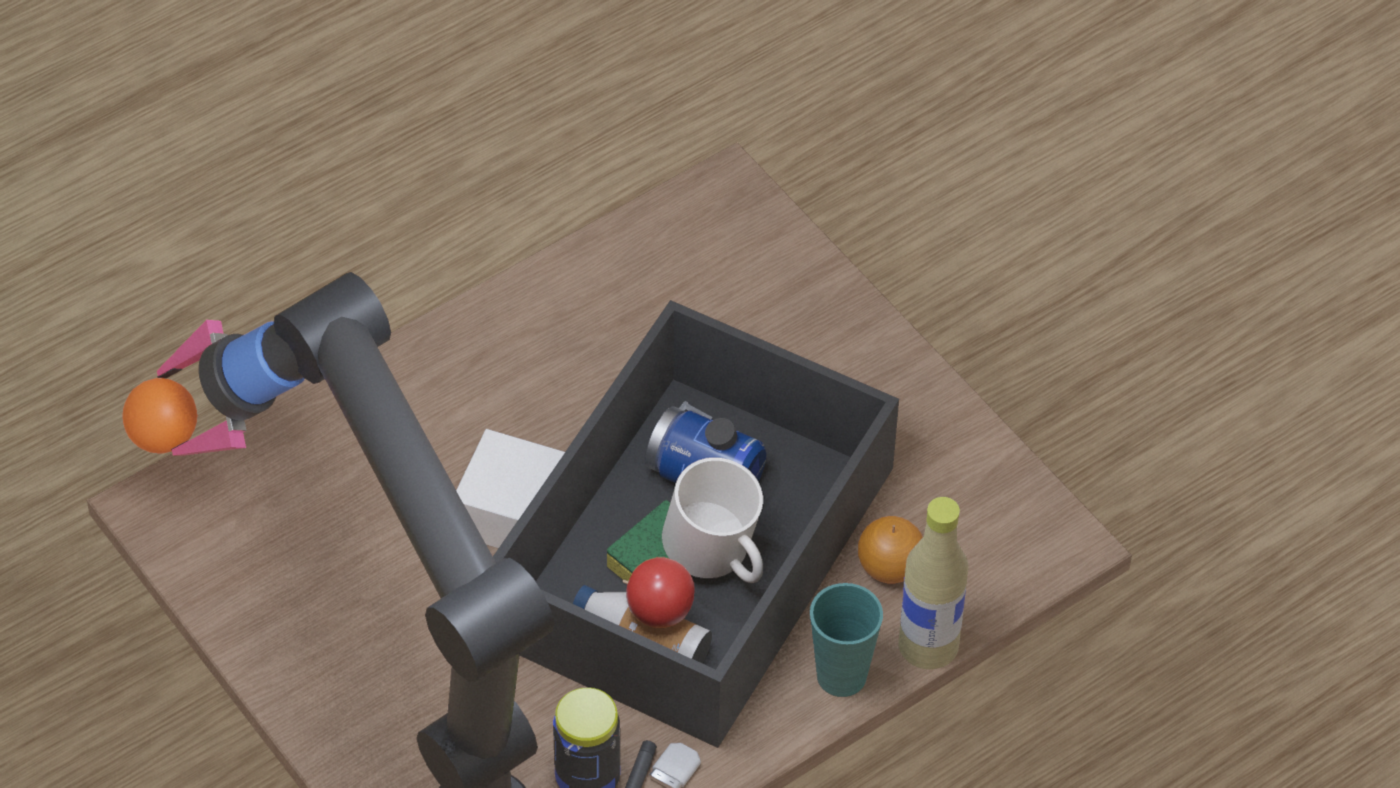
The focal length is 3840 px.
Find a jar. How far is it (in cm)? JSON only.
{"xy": [586, 740], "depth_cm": 359.6}
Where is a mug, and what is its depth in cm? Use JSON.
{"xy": [714, 520], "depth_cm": 383.7}
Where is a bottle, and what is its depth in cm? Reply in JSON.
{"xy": [934, 591], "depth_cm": 366.9}
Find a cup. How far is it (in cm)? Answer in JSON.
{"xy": [844, 636], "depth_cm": 376.1}
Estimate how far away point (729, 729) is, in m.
3.733
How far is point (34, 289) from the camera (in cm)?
509.7
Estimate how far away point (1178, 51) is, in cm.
537.5
